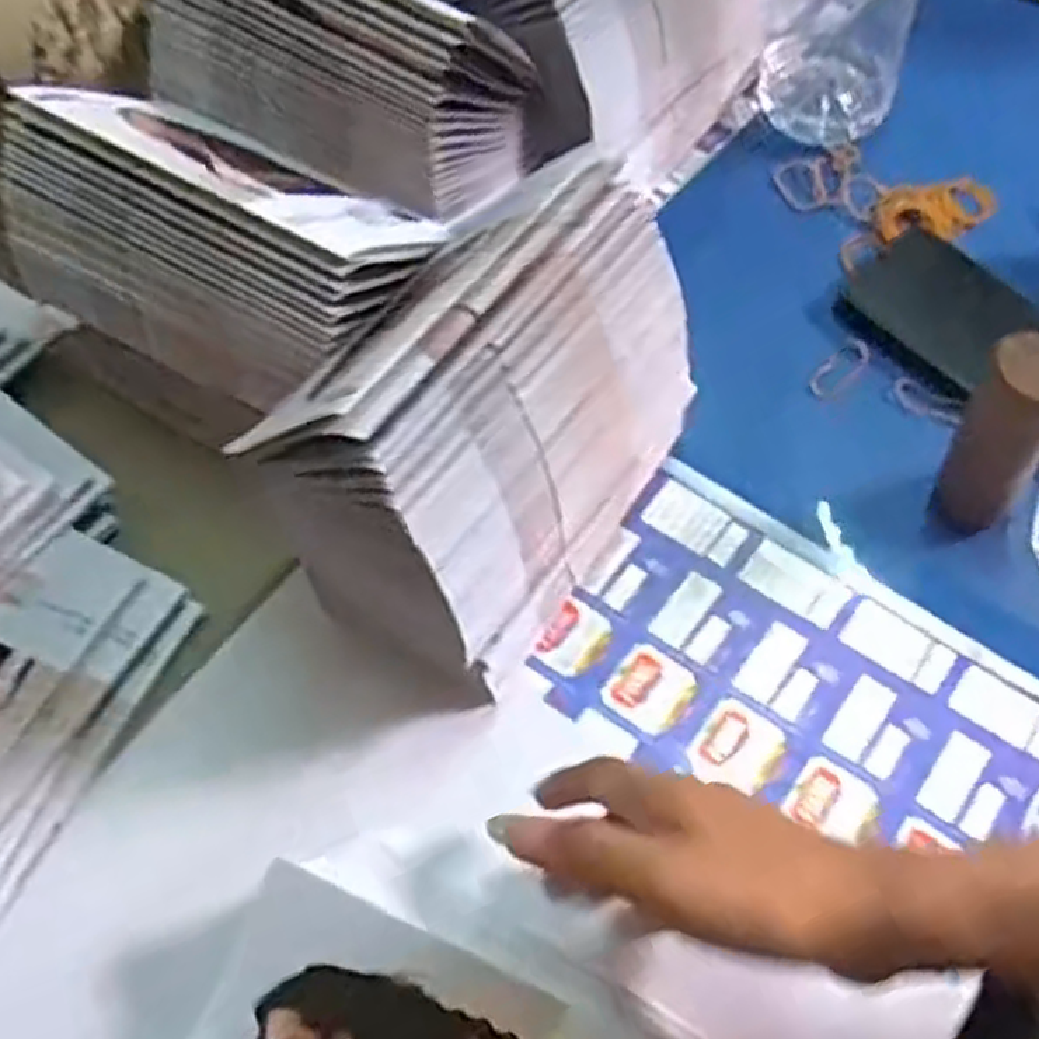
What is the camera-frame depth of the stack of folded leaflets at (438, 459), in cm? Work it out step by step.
Edge pixels: (325, 607), (678, 278)
Actual size across the view ≈ 20.8 cm
Apparent size = √((678 - 325)² + (607 - 278)²) = 483 px
Focal length ≈ 1080 px
Depth = focal length · actual size / apparent size = 1080 · 20.8 / 483 = 46.5 cm
